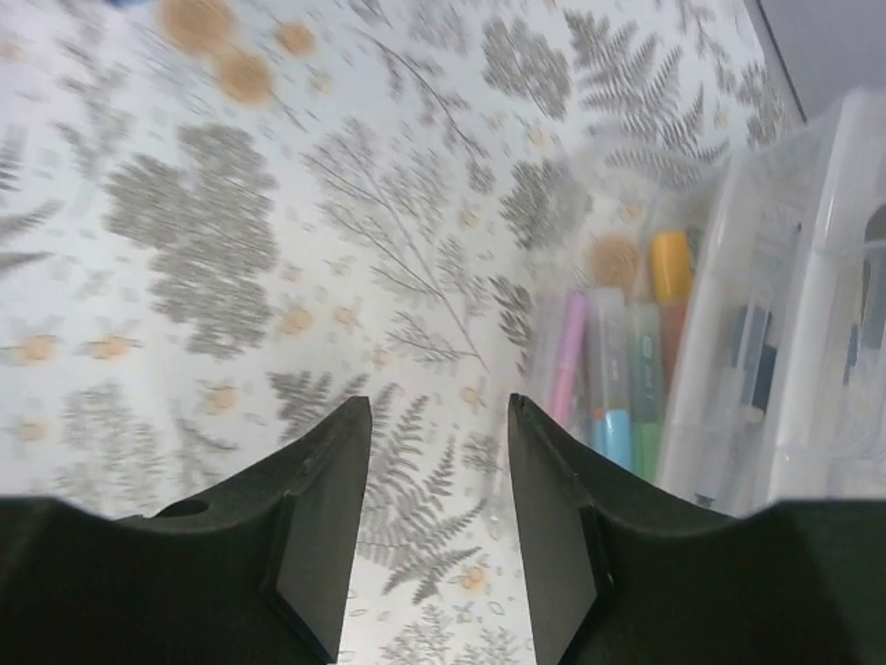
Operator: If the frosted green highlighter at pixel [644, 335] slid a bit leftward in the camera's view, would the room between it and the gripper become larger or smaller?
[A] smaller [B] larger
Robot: [A]
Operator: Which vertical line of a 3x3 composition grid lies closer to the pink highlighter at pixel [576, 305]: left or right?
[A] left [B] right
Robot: [B]
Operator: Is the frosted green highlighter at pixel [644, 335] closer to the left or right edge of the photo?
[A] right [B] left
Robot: [A]
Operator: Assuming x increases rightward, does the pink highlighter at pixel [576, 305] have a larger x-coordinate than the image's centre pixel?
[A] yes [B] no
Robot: [A]
